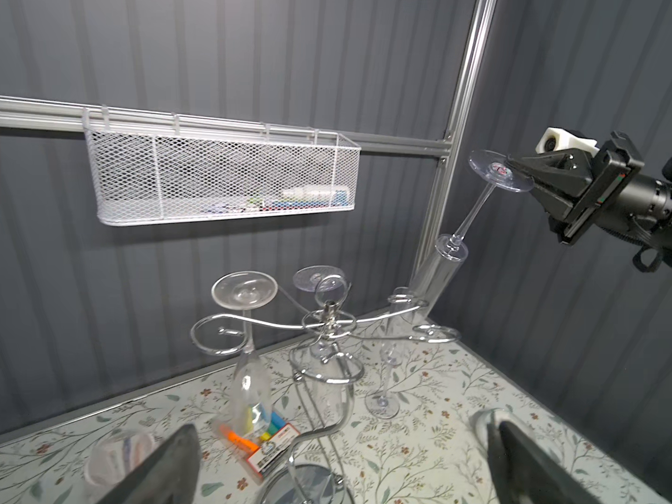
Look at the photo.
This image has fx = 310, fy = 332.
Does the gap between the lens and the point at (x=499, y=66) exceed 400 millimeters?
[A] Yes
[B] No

A

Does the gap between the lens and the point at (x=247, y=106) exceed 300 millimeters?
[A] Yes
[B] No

A

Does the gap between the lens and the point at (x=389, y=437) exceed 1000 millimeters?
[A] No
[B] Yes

A

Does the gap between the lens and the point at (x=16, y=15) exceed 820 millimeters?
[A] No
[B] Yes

A

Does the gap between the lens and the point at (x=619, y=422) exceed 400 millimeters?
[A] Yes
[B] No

A

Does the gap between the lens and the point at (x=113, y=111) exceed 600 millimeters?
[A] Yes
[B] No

B

